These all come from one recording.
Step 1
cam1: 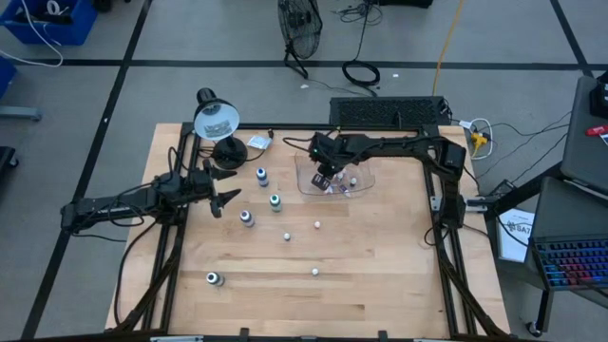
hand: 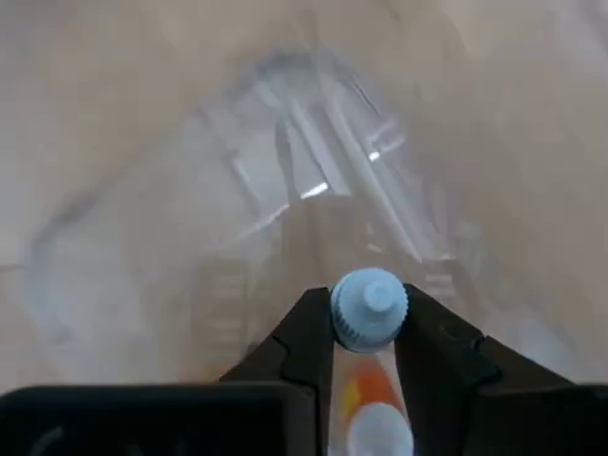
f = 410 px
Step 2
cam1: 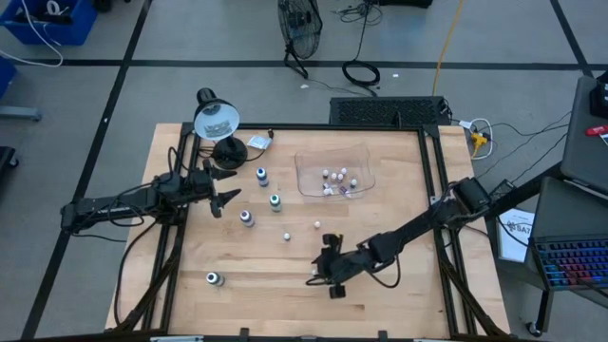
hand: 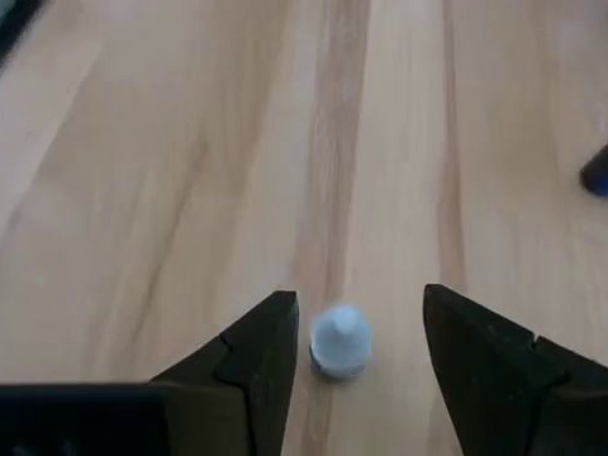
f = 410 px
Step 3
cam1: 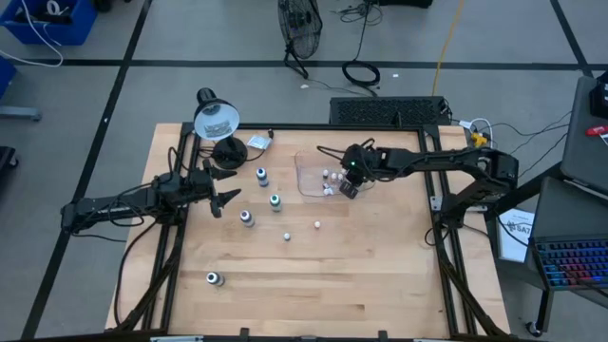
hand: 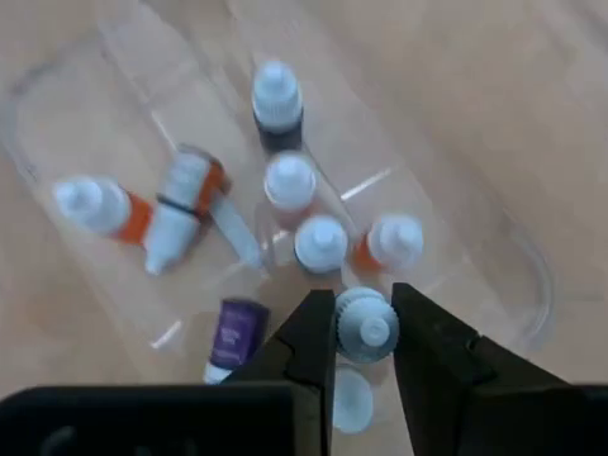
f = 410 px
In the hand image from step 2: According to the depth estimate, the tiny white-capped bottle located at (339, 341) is 112mm from the camera.
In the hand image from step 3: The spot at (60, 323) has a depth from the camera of 166mm.
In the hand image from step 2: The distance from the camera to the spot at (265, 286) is 155mm.
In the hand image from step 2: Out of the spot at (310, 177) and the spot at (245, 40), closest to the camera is the spot at (310, 177).
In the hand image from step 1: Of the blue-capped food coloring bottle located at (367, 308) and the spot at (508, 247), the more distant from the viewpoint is the spot at (508, 247).
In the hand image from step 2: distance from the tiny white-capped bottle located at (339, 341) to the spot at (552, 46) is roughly 220mm
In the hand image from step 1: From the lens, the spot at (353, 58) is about 147mm away.
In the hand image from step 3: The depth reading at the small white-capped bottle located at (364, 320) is 87mm.
